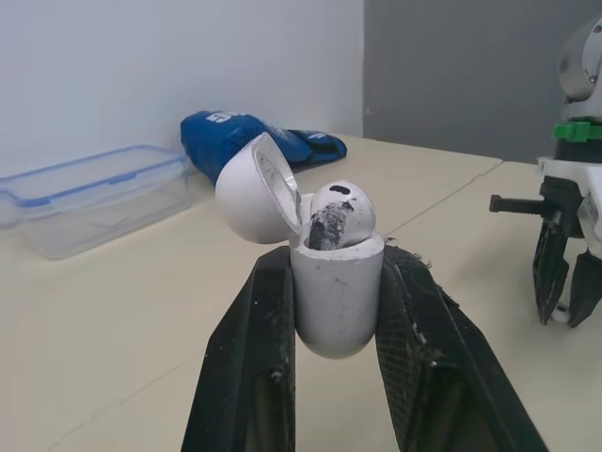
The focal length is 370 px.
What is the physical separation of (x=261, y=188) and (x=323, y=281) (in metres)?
0.022

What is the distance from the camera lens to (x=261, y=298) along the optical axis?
67 millimetres

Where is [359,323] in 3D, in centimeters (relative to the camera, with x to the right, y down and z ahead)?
(1.3, 2.1, 7.7)

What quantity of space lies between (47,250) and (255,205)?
1.448ft

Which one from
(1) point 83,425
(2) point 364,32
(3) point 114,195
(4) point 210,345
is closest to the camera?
(4) point 210,345

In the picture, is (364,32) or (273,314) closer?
(273,314)

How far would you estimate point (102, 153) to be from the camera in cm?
56.1

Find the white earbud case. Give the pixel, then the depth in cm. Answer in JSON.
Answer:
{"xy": [336, 285], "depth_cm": 7.3}

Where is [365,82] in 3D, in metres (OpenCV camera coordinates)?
(0.167, -0.362, 0.902)

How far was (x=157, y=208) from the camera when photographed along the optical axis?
49.4 cm

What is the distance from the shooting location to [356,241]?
7.5 cm

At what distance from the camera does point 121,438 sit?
203 mm

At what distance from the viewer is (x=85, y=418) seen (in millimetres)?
217

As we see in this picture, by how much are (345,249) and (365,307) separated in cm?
1.4

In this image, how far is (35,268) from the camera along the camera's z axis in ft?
1.287

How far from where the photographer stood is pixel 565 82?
245 millimetres

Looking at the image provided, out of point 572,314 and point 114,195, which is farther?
point 114,195
